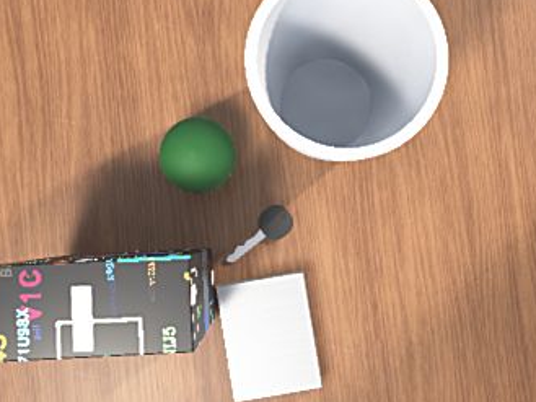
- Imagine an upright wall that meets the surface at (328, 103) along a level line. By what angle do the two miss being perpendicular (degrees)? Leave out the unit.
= 0
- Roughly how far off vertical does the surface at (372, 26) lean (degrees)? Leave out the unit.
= 6
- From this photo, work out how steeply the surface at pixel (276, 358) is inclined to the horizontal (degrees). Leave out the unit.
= 0
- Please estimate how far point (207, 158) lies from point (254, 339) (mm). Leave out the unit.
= 112
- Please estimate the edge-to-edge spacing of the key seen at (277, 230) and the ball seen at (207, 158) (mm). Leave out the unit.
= 31
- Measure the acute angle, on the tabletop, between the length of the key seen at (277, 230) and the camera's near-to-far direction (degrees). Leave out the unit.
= 56
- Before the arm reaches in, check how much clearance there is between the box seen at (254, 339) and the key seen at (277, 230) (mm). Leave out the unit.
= 12
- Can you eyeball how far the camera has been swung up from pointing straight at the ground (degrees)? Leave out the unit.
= 2
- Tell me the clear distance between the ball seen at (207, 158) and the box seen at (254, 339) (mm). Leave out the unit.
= 56
